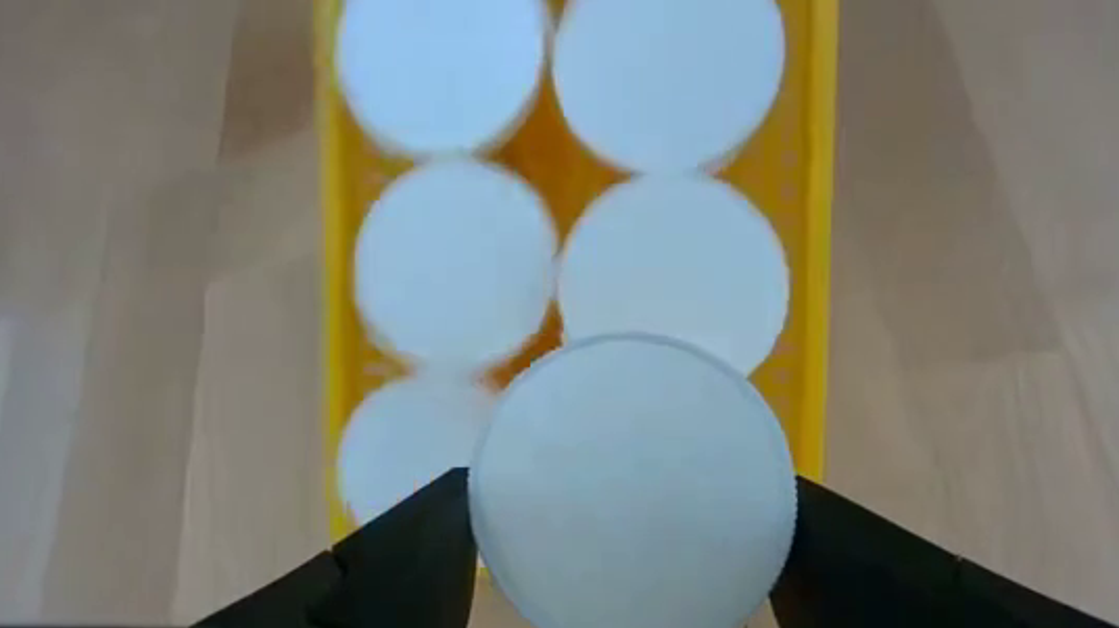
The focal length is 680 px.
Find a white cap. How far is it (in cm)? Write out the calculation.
Location: (635, 472)
Edges: (489, 426), (779, 571)
Span in pixels = sqrt((779 - 489)^2 + (571 - 426)^2) = 324 px
Physical span: about 4.1 cm
Distance = focal length * physical span / span in pixels = 680 * 4.1 / 324 = 8.6 cm
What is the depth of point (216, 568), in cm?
21.2
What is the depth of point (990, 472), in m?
0.19
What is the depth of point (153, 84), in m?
0.29
